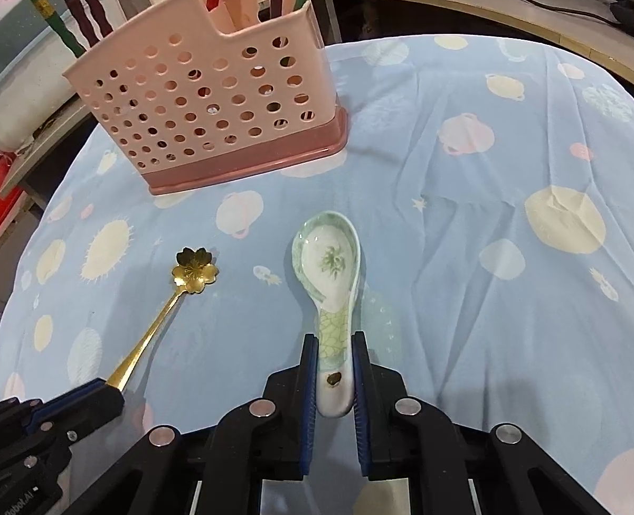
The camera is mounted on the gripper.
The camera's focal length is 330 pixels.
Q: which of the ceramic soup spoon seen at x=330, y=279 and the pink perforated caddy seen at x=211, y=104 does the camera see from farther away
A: the pink perforated caddy
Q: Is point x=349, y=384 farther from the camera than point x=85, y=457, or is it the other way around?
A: point x=85, y=457
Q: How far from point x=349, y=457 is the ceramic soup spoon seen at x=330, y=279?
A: 0.081 m
